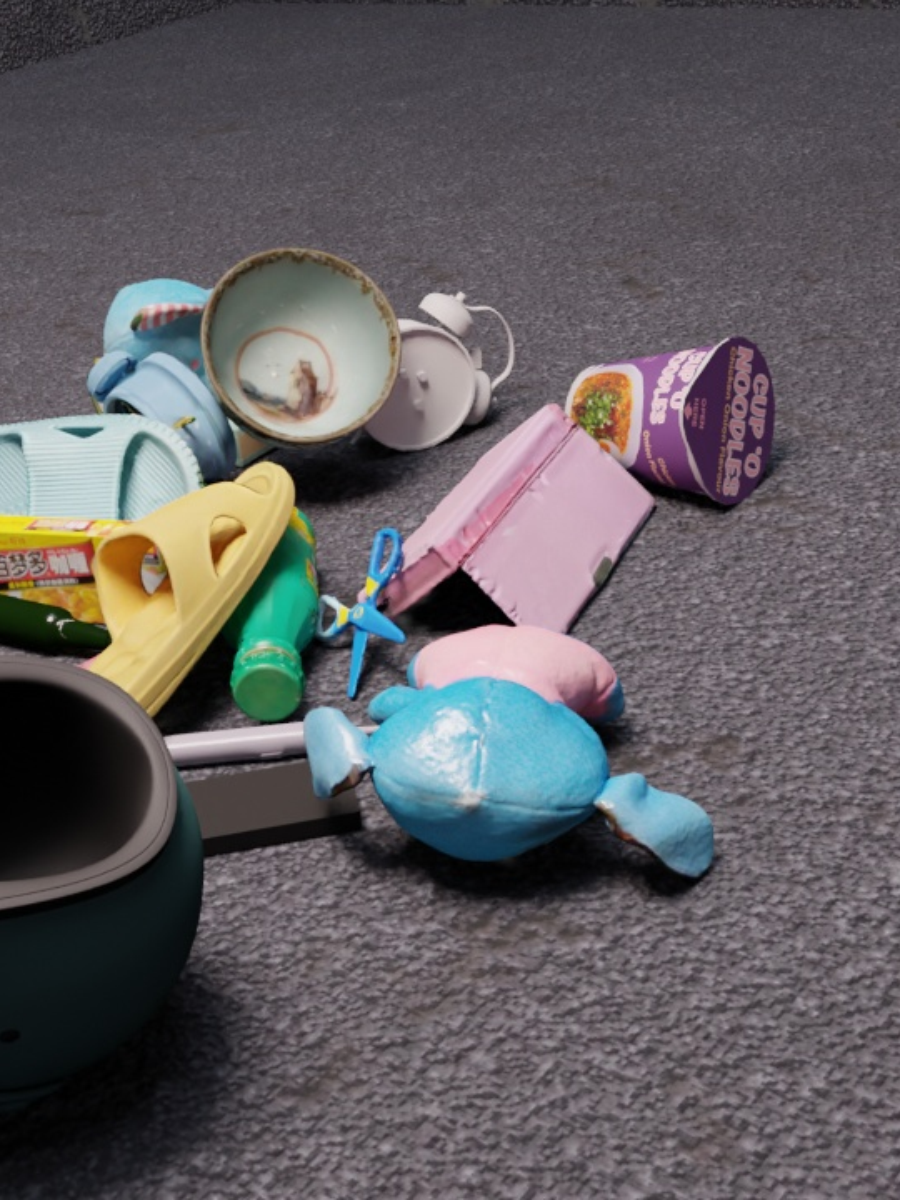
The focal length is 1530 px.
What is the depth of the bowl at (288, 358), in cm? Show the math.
Edge pixels: (201, 342), (400, 342)
Real span across the view ≈ 15.8 cm
Span in pixels = 400 − 201 = 199 px
Depth = focal length × real span / span in pixels = 1530 × 15.8 / 199 = 121.5 cm
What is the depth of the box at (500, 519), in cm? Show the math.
Edge pixels: (570, 420), (388, 617)
Real span across the view ≈ 19.1 cm
Span in pixels = √((570 − 388)² + (617 − 420)²) = 268 px
Depth = focal length × real span / span in pixels = 1530 × 19.1 / 268 = 109.0 cm
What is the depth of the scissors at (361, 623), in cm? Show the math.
Edge pixels: (391, 527), (350, 697)
Real span across the view ≈ 11.5 cm
Span in pixels = √((391 − 350)² + (697 − 527)²) = 175 px
Depth = focal length × real span / span in pixels = 1530 × 11.5 / 175 = 100.5 cm
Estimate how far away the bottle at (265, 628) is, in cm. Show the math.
Edge pixels: (297, 507), (254, 720)
Real span across the view ≈ 14.5 cm
Span in pixels = √((297 − 254)² + (720 − 507)²) = 217 px
Depth = focal length × real span / span in pixels = 1530 × 14.5 / 217 = 102.2 cm
